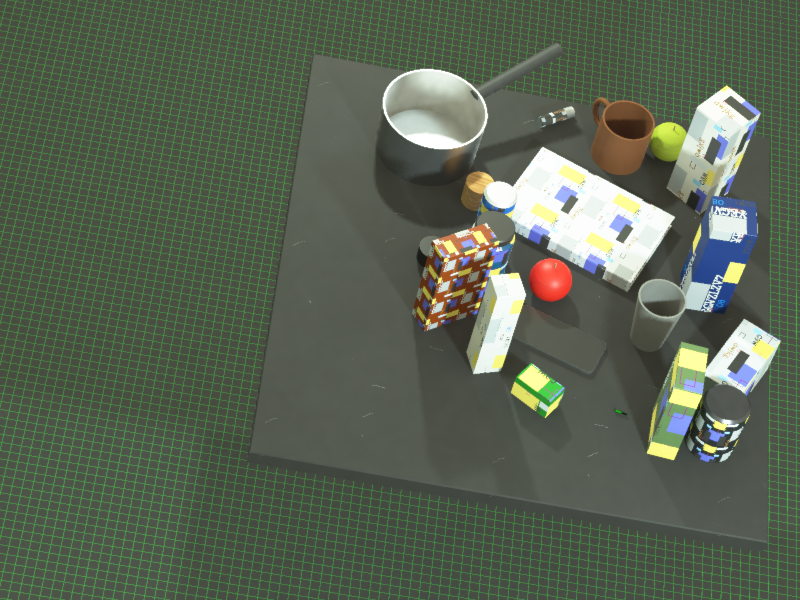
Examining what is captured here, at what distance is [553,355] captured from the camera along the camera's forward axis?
4.035 metres

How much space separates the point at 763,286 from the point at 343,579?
0.938 metres

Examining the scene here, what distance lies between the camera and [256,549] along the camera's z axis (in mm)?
4599

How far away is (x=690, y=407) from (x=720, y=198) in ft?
1.208

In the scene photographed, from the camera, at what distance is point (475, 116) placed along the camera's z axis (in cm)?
425.3

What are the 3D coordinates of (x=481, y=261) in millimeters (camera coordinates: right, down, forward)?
(123, -58, 3951)

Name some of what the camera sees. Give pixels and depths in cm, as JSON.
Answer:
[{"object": "cup", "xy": [656, 313], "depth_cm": 408.8}, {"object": "box", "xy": [538, 390], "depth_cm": 394.4}]

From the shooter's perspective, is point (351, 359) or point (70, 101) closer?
point (351, 359)

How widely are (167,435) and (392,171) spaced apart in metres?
0.786

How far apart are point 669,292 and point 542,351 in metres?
0.218

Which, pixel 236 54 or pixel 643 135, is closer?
pixel 643 135

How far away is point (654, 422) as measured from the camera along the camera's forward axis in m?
3.958

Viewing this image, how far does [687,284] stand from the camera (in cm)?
412.1

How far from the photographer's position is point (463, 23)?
17.965 ft

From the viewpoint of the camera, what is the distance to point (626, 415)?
3.994 meters

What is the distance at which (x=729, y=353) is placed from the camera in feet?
13.147

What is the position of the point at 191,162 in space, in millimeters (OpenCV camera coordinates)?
(-408, -269, 5119)

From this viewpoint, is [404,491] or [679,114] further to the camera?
[679,114]
